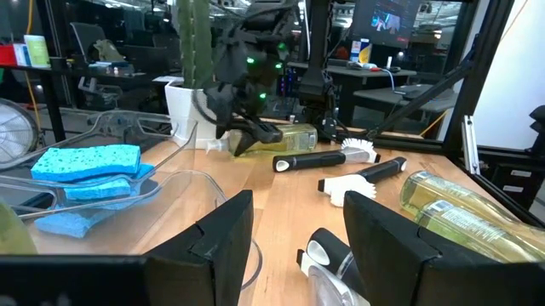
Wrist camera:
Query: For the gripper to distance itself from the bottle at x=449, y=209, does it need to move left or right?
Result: left
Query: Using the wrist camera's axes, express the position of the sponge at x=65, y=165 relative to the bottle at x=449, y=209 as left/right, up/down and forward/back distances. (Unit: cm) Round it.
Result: left 46cm / up 6cm / back 3cm
